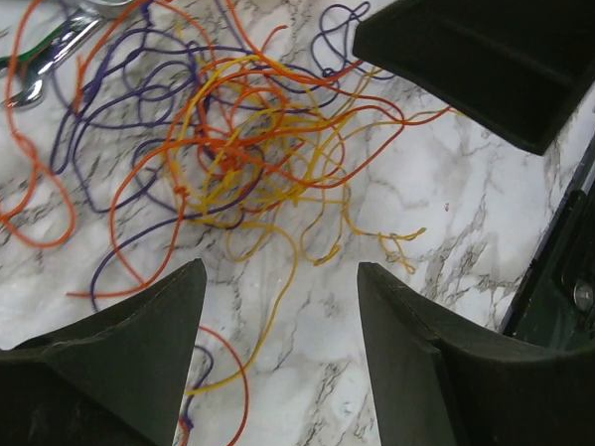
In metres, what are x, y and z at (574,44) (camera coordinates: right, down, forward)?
(0.076, -0.049, 0.105)

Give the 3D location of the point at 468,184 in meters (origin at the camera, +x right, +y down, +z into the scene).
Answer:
(0.144, -0.033, 0.325)

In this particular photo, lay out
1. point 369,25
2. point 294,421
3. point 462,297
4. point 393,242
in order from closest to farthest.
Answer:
point 369,25 < point 294,421 < point 393,242 < point 462,297

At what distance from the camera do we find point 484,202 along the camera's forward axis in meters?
0.332

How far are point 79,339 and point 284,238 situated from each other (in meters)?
0.177

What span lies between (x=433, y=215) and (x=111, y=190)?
22.9 centimetres

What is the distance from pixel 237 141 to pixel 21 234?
12.3 cm

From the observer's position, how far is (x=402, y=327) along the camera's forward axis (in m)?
0.092

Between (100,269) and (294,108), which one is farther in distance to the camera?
(294,108)

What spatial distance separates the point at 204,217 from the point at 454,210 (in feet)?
0.665

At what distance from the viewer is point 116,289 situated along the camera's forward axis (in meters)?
0.204

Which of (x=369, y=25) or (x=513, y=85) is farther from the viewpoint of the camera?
(x=369, y=25)

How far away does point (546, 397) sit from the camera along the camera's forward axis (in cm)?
4.5

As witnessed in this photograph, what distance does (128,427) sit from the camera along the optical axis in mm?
82

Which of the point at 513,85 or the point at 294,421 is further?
the point at 294,421

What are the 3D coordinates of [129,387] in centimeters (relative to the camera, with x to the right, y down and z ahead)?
(-3.6, 3.5, 8.3)

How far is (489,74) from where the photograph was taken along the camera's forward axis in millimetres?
123

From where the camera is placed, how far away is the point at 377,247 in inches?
10.97

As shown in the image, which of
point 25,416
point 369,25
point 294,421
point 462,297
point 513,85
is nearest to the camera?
point 25,416

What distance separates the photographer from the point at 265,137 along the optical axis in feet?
0.812

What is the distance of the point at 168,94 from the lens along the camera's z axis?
22.5 centimetres

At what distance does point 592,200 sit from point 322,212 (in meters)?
0.319

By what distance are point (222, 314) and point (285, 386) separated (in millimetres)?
62
